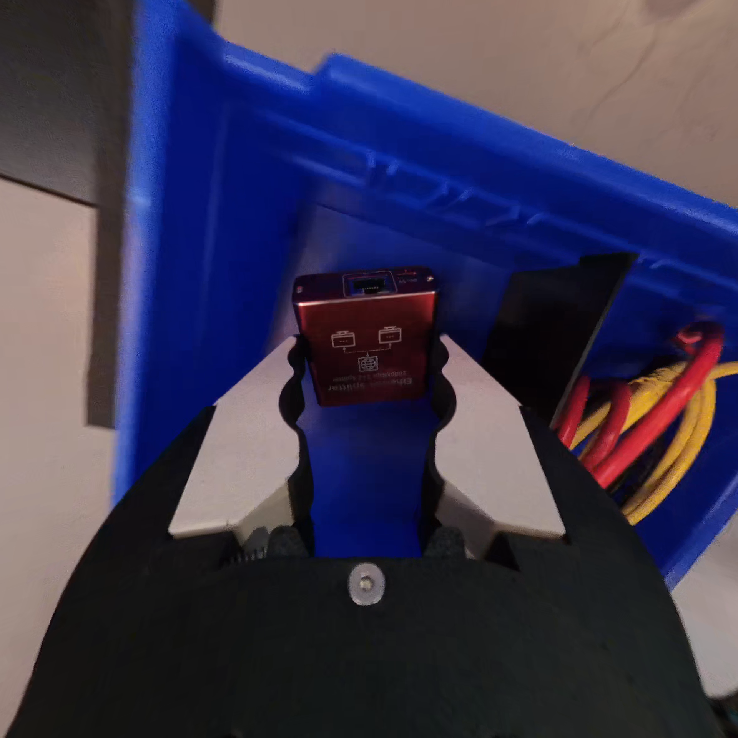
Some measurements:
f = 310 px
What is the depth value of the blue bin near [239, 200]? 10.4 cm
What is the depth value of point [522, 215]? 10.1 cm
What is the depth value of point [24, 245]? 16.3 cm
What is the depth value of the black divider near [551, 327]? 13.1 cm
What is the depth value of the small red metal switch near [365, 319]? 12.8 cm
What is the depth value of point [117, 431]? 8.8 cm
